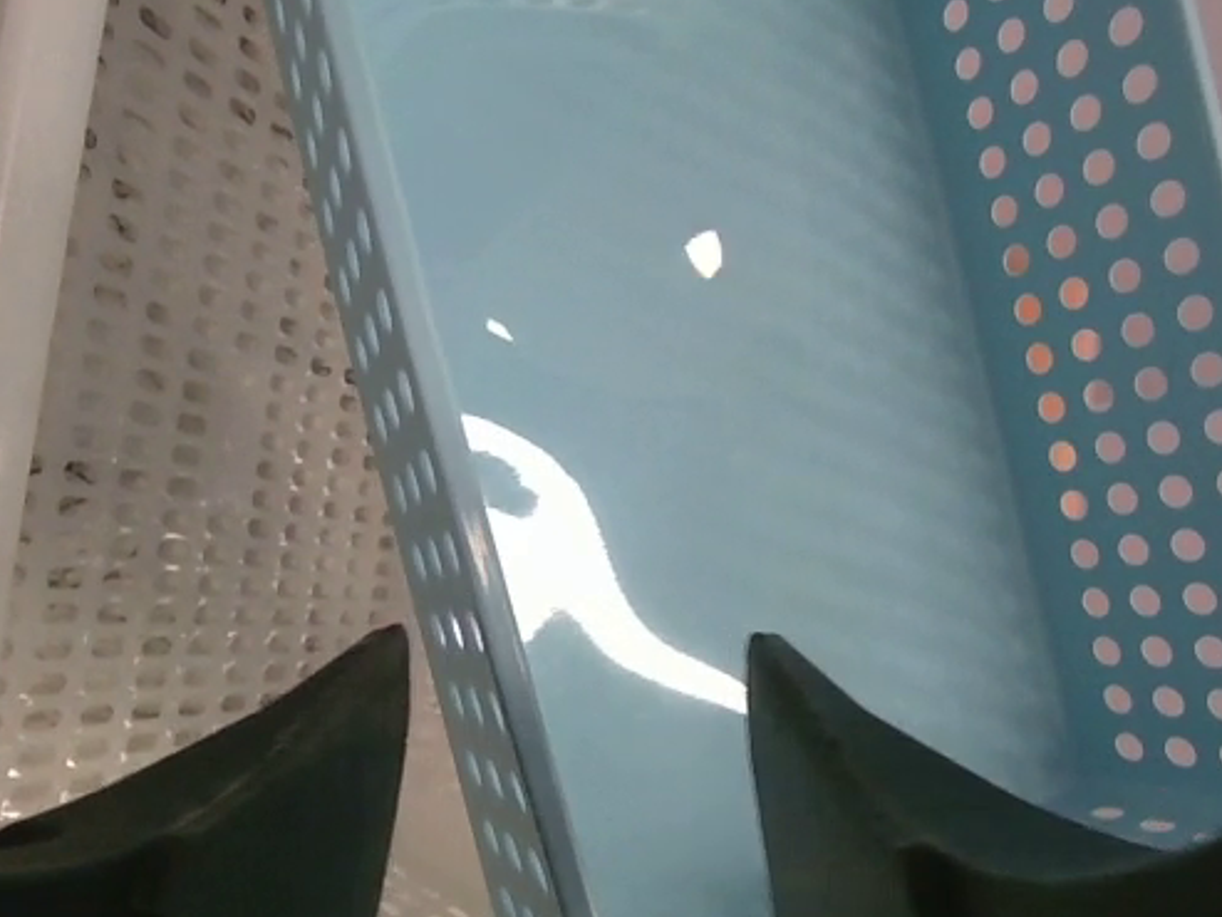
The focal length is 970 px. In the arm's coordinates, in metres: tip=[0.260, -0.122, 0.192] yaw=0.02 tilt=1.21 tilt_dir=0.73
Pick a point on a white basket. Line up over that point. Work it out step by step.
White basket: at (130, 534)
Where the gripper would land: (492, 636)
Offset right in the picture ≈ 0.057 m (as if seen from straight overhead; perspective puts the point's pixel left of the landing spot)
Offset up in the picture ≈ -0.012 m (as if seen from straight overhead; perspective puts the point's pixel above the landing spot)
Picture right, in the arm's axes = (cos(yaw), sin(yaw)) = (cos(0.02), sin(0.02)) = (1.000, 0.020)
Picture up, in the arm's axes = (-sin(yaw), cos(yaw)) = (-0.020, 1.000)
Move = offset right × picture right + offset up × picture up = 0.057 × (1.000, 0.020) + (-0.012) × (-0.020, 1.000) = (0.057, -0.011) m
Target = tip + move = (0.260, -0.122) + (0.057, -0.011) = (0.317, -0.133) m
Distance to move = √(0.057² + (-0.011)²) = 0.058 m
Lined up already (within 0.02 m)? 0.058 ≥ 0.02, so no
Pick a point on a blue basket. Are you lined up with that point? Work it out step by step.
Blue basket: at (796, 281)
Where the gripper would land: (492, 636)
Offset right in the picture ≈ 0.142 m
Offset up in the picture ≈ 0.058 m
Picture right, in the arm's axes = (cos(yaw), sin(yaw)) = (cos(0.02), sin(0.02)) = (1.000, 0.020)
Picture up, in the arm's axes = (-sin(yaw), cos(yaw)) = (-0.020, 1.000)
Move = offset right × picture right + offset up × picture up = 0.142 × (1.000, 0.020) + 0.058 × (-0.020, 1.000) = (0.141, 0.061) m
Target = tip + move = (0.260, -0.122) + (0.141, 0.061) = (0.401, -0.061) m
Distance to move = √(0.141² + 0.061²) = 0.154 m
Lined up (within 0.02 m)? 0.154 ≥ 0.02, so no
